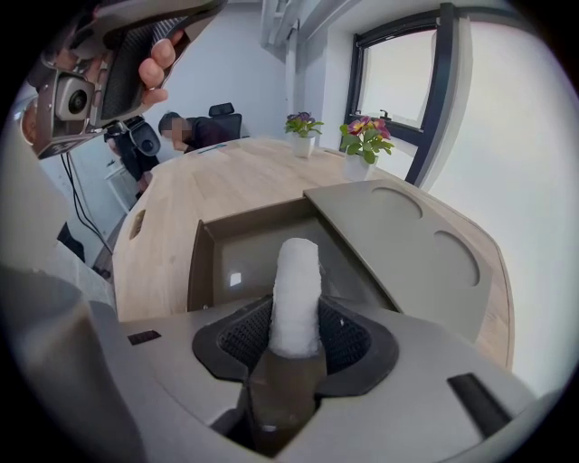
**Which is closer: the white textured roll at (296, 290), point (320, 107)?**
the white textured roll at (296, 290)

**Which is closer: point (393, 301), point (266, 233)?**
point (393, 301)

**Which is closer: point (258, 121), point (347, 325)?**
point (347, 325)

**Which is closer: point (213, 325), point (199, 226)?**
point (213, 325)

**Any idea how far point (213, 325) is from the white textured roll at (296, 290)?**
about 2.4 inches

